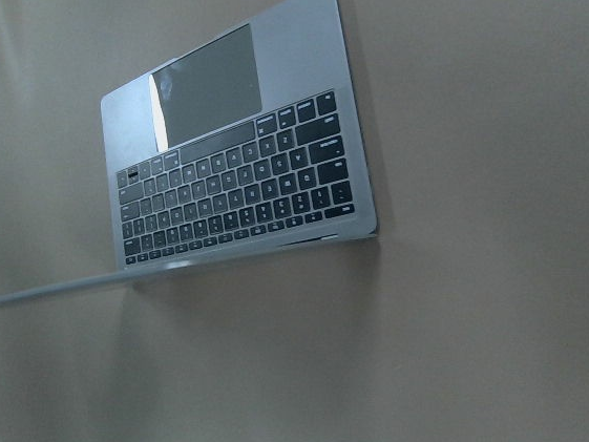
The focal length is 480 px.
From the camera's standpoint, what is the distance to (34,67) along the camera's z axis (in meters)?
0.627

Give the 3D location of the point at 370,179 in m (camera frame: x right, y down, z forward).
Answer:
(0.060, -0.033, 0.384)

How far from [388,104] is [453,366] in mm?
202

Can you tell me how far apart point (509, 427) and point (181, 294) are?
0.310 m

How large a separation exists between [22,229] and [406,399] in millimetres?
530

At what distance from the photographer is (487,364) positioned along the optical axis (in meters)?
0.338

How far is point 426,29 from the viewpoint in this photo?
36.3 cm

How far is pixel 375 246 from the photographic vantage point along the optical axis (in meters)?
0.381

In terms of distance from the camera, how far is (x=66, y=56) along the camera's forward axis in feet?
1.938

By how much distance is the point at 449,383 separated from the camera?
0.350 m

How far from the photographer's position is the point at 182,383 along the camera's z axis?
19.01 inches

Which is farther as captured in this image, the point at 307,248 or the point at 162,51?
the point at 162,51

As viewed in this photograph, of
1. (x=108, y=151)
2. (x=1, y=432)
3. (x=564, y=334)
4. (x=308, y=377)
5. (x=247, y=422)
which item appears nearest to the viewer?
(x=564, y=334)

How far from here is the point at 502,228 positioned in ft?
1.096

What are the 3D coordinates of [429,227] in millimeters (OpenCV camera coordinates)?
(100, 5, 360)

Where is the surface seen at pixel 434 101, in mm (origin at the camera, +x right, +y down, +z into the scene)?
(104, -89, 360)

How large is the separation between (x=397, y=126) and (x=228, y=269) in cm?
20.2

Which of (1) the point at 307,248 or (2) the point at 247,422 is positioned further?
(2) the point at 247,422

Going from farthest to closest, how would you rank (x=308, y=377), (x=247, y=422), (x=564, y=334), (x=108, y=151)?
(x=108, y=151) → (x=247, y=422) → (x=308, y=377) → (x=564, y=334)

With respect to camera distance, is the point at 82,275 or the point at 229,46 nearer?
the point at 229,46

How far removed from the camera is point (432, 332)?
357 mm

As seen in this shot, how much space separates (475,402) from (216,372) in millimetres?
233

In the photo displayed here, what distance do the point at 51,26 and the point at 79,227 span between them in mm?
263
